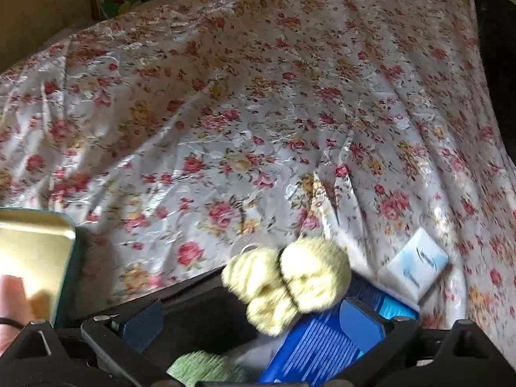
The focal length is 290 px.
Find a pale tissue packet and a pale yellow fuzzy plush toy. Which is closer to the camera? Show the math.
Pale tissue packet: at (418, 264), depth ≈ 26.4 cm
Pale yellow fuzzy plush toy: at (304, 278), depth ≈ 19.4 cm
Compare the depths: 19.4 < 26.4
Closer to the camera: pale yellow fuzzy plush toy
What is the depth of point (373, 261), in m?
0.29
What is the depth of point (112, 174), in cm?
30.3
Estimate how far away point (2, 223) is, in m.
0.25
